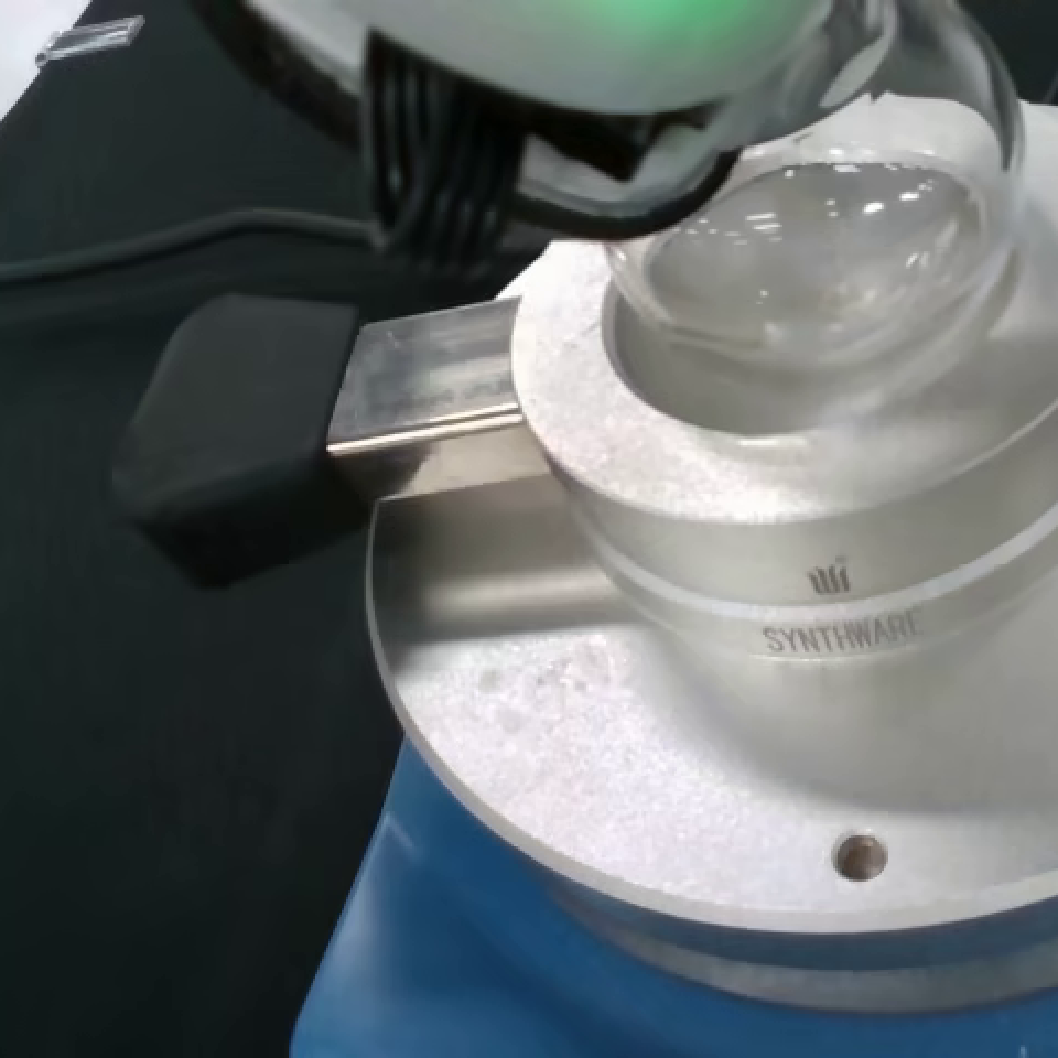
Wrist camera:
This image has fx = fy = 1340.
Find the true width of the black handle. 1.1 inches
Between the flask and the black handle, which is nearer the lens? the flask
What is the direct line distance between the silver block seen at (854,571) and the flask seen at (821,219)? 1.6 inches
